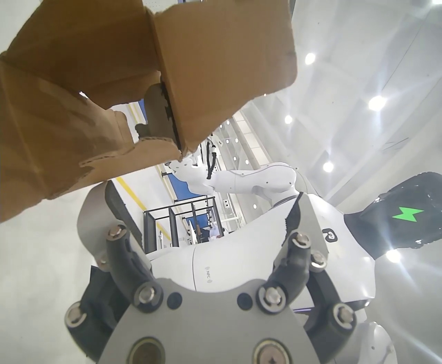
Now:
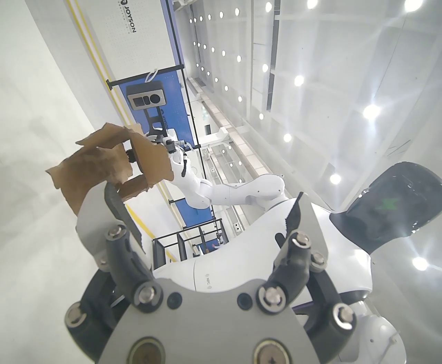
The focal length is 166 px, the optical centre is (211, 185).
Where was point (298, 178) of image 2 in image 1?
[292, 162]
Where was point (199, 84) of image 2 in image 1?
hidden
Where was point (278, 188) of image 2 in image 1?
[289, 180]
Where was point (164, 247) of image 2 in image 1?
[155, 219]
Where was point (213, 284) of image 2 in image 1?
[213, 278]
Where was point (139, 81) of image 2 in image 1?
hidden
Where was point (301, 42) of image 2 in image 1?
[319, 15]
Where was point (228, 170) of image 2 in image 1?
[223, 146]
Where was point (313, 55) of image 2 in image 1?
[329, 32]
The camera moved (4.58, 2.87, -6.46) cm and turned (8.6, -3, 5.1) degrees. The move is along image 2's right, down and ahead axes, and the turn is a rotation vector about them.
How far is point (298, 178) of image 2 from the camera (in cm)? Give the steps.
Match in image 1: (292, 162)
Lens distortion: small
Without the rotation = (292, 162) rotated by (-8.6, 3, -5.1) degrees = (301, 179)
Disparity in x = 301 - 298 = 3 px, too small to triangulate
Depth ≈ 470.0 cm
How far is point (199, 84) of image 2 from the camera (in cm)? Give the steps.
Match in image 1: hidden, so can't triangulate
Depth ≈ 713.5 cm
